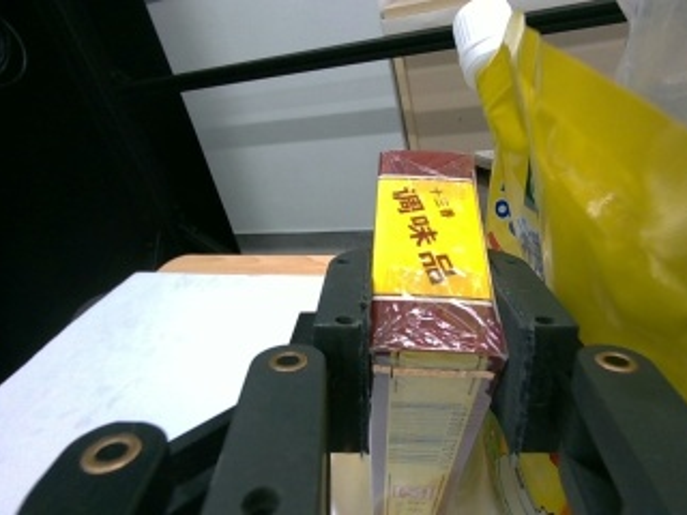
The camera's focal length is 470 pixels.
Query: Which one is deeper in the image, the yellow pouch @ (615, 215) or point (458, 129)?
1) the yellow pouch @ (615, 215)
2) point (458, 129)
Result: 2) point (458, 129)
Query: How far away does point (353, 89) sit from the point where this was shot?
1) 1337mm
2) 646mm
Result: 1) 1337mm
Query: In this image, is point (250, 322) over 500mm away from the camera?
1) Yes
2) No
Result: 2) No
Query: Ranking point (522, 177) and point (149, 48) by distance from the camera, which comes out farther?
1) point (522, 177)
2) point (149, 48)
Result: 2) point (149, 48)
Query: Could you estimate how far point (157, 247) is from the camera?
1) 609mm
2) 2180mm
3) 932mm
4) 1425mm
Result: 4) 1425mm
Query: The yellow pouch @ (615, 215) to point (353, 89), how far?
1) 2717mm
2) 644mm
3) 1323mm
Result: 3) 1323mm
